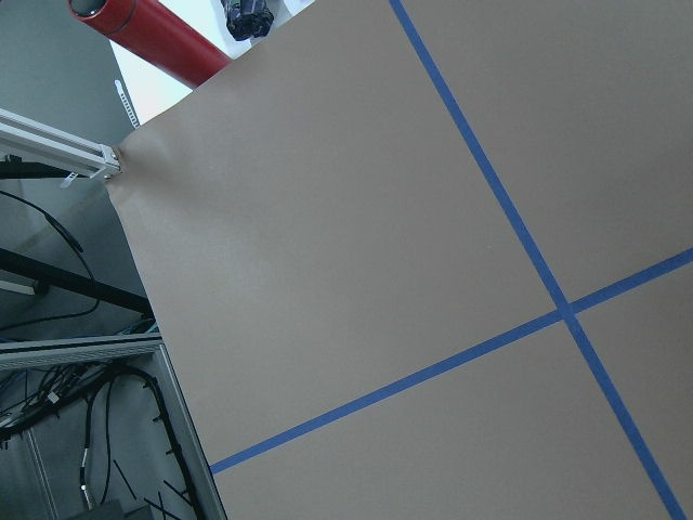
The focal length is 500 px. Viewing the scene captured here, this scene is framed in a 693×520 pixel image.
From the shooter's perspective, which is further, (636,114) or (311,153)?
(311,153)

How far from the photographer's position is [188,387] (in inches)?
21.55

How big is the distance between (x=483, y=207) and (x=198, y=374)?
34.3 centimetres

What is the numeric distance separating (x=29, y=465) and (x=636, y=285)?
182.8 cm

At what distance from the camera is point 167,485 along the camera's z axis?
1400 mm

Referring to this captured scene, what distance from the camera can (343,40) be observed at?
520mm

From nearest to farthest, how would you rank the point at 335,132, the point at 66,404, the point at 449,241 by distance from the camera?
the point at 449,241 → the point at 335,132 → the point at 66,404

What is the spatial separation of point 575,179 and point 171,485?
136.7 centimetres

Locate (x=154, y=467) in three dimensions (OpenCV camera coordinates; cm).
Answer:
(-54.4, 57.7, 142.0)

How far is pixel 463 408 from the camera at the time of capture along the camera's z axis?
17.66 inches

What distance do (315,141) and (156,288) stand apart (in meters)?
0.245

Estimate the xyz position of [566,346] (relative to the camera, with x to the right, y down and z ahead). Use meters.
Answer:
(0.185, 0.070, 0.424)

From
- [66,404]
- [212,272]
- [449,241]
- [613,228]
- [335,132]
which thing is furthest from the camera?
[66,404]

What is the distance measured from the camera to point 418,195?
479 mm

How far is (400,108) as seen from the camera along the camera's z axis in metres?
0.493

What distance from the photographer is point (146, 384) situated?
1440 mm

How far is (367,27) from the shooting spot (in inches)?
20.14

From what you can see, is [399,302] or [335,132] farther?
[335,132]

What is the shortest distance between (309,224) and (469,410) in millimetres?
235

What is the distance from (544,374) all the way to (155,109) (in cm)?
58.4

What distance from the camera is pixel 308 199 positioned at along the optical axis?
51.8cm

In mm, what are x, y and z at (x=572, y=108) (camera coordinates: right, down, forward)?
(196, -134, 438)

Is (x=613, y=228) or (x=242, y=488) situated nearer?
(x=613, y=228)
